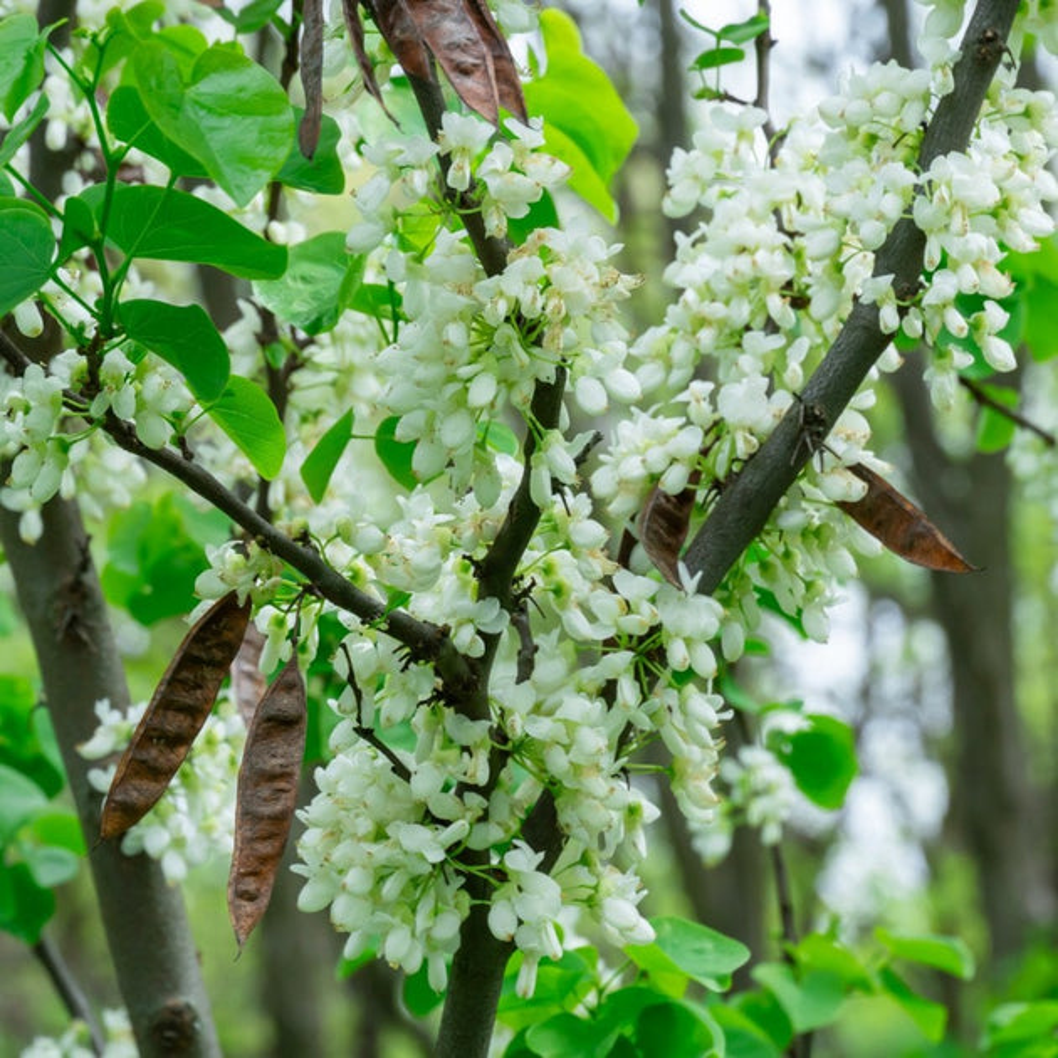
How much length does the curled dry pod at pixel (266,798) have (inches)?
3.3 in
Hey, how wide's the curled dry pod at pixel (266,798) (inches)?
0.6 in
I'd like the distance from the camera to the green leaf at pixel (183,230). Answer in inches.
22.1 in
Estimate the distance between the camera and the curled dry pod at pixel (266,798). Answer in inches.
22.7 in
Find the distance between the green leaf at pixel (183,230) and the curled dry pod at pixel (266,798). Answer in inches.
6.2 in
